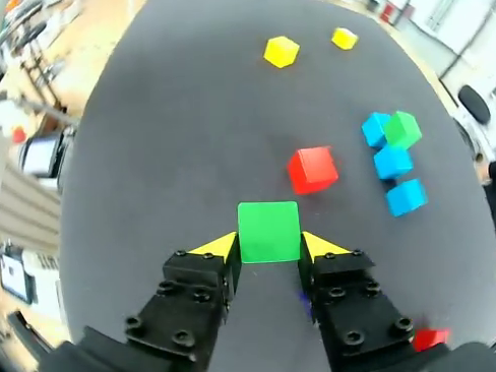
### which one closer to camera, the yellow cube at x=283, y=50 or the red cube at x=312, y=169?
the red cube

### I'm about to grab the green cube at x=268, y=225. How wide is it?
about 1.1 inches

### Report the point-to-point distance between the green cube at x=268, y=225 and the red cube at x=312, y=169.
about 3.2 inches

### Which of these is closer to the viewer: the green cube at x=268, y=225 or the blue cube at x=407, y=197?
the green cube

